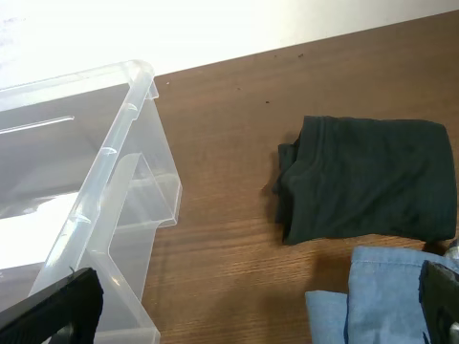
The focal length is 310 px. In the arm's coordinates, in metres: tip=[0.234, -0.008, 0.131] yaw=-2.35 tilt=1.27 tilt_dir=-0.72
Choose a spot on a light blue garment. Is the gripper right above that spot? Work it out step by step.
Light blue garment: pixel (394, 296)
Going straight down, the gripper lands: below the image
Offset right in the image ≈ 0.069 m
Offset up in the image ≈ 0.037 m
Image right, in the arm's axes = (cos(yaw), sin(yaw)) = (cos(-2.35), sin(-2.35)) = (-0.703, -0.711)
Image up, in the arm's axes = (-sin(yaw), cos(yaw)) = (0.711, -0.703)
Move = offset right × image right + offset up × image up = 0.069 × (-0.703, -0.711) + 0.037 × (0.711, -0.703) = (-0.022, -0.075) m
Goal = tip + move = (0.234, -0.008) + (-0.022, -0.075) = (0.212, -0.083) m
Length of the move = √((-0.022)² + (-0.075)²) = 0.078 m
Lined up (within 0.02 m)? 0.078 ≥ 0.02, so no
